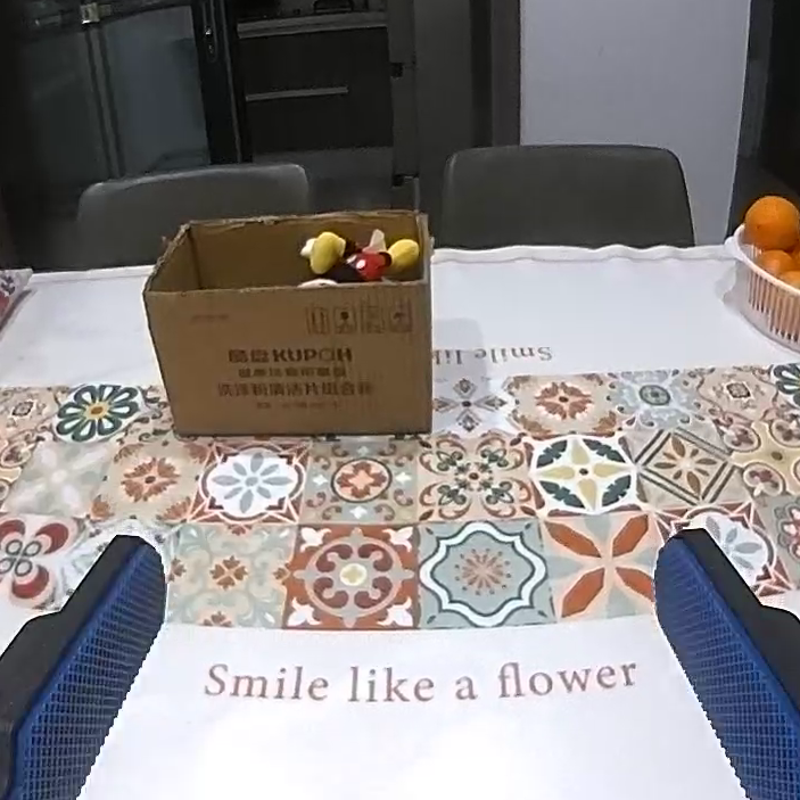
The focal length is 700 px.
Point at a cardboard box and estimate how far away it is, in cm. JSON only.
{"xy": [254, 352], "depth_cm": 56.9}
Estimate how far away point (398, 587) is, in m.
0.474
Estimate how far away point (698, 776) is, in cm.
33.1
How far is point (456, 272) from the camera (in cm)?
88.5
